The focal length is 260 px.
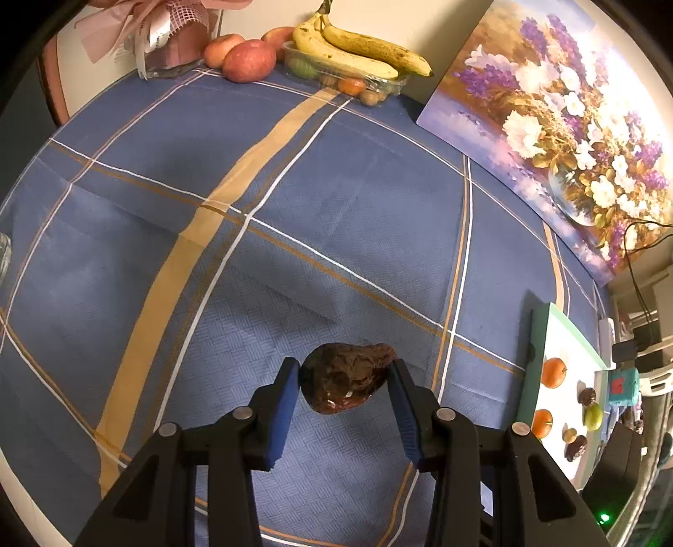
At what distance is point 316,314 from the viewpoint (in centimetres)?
18.4

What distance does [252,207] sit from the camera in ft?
0.637

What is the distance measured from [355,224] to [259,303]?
0.347 feet

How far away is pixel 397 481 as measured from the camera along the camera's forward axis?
161 millimetres

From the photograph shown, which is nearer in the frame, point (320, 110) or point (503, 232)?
point (320, 110)

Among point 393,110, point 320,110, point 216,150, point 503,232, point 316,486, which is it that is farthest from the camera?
point 393,110

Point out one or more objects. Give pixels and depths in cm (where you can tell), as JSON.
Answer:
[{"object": "floral painting", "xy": [559, 110]}, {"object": "blue plaid tablecloth", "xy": [336, 177], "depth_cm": 22.8}, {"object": "dark brown wrinkled date-like fruit", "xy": [343, 381], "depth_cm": 10.0}]

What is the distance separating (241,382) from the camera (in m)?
0.156

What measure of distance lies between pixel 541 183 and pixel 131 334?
0.558 meters

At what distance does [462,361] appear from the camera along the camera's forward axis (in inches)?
8.27

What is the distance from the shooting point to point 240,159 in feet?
0.674

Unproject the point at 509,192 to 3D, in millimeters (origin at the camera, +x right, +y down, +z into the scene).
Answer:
(277, -170, 333)

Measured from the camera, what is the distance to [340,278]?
0.198 meters

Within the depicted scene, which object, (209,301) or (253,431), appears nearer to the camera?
(253,431)

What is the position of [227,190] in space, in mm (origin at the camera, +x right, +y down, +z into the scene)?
(-96, -90, 192)

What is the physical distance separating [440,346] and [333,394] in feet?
0.459

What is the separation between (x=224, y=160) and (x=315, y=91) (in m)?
0.191

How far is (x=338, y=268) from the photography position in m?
0.200
